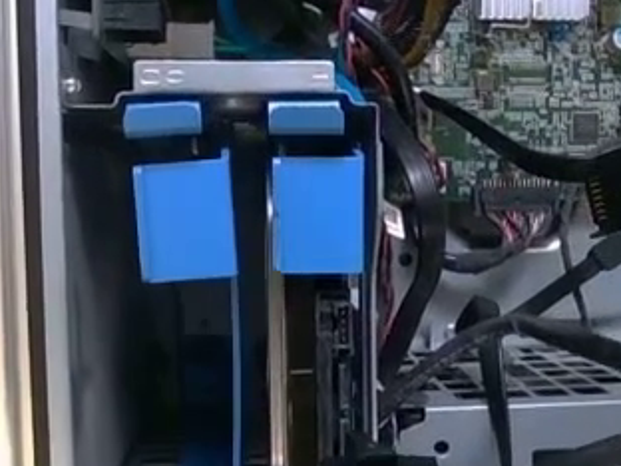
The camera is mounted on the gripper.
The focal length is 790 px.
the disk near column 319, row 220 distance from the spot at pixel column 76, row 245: 5 cm
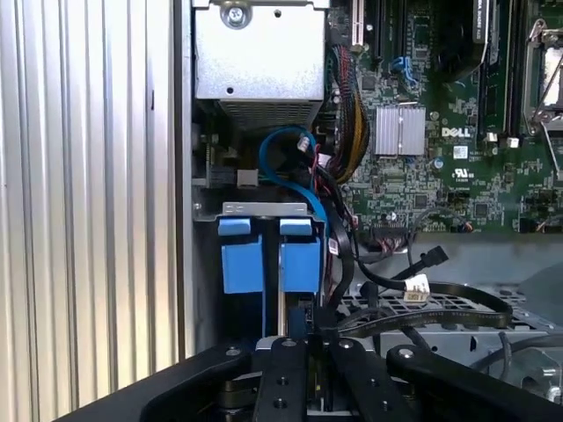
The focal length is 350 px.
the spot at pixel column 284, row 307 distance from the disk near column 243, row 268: 3 cm
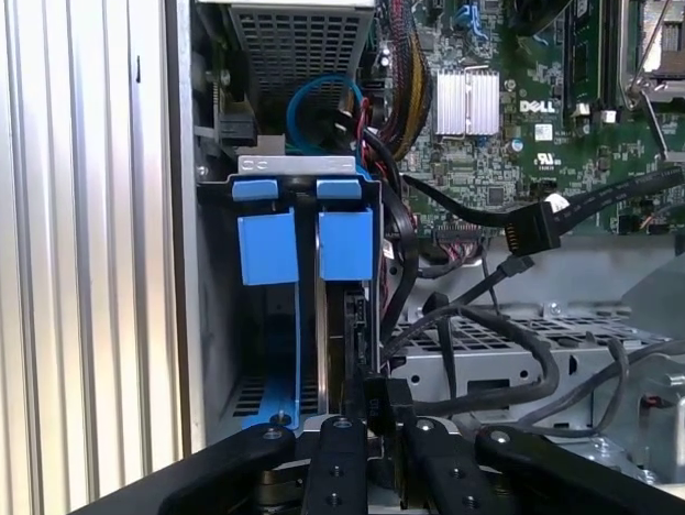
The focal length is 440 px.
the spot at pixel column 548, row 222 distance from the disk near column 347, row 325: 8 cm
